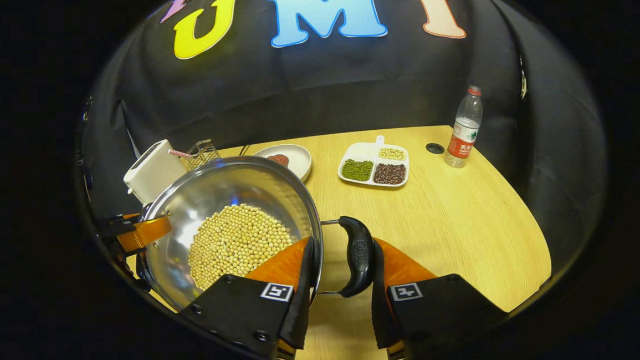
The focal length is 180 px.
> Depth reading at the pot (centimetres)? Round it. Tell me briefly.
23 centimeters from the camera.
> For a two-finger grasp, how wide is the divided bean tray (centimetres)? Round it. Tell me briefly.
I'd estimate 17 centimeters.
